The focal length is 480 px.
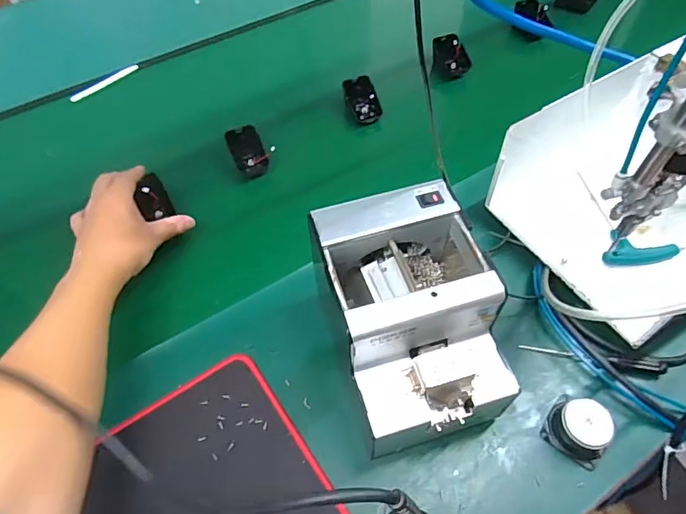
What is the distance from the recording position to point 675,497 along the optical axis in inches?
33.60

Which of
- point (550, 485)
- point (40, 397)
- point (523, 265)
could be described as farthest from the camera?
point (523, 265)

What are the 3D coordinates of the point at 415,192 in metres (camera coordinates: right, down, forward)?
(0.063, -0.056, 0.415)

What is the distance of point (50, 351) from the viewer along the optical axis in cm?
37.8

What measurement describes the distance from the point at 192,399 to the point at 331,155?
0.374m

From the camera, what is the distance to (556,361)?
19.36 inches

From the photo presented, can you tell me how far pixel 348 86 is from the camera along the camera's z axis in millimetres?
689

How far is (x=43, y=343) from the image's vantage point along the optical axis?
0.380 m

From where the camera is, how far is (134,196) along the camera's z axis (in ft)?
1.720

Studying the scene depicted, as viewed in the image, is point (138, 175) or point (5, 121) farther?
point (5, 121)

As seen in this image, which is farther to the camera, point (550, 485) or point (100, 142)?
point (100, 142)

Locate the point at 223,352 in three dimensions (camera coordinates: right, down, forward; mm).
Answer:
(-124, 99, 496)

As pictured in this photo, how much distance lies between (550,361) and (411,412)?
19.4cm

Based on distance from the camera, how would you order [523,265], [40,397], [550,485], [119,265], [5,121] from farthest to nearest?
[5,121] > [523,265] > [119,265] > [550,485] > [40,397]

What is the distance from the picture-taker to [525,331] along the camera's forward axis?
501 mm

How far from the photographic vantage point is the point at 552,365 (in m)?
0.487

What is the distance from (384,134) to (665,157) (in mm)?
407

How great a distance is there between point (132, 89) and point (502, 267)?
63.8cm

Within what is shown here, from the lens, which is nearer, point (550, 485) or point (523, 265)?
point (550, 485)

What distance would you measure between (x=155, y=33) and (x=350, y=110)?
545 mm

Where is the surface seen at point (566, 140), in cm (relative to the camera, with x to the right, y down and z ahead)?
(23.3, -12.2, 50.1)

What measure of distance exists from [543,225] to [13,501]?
511mm

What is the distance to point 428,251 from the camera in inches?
17.91
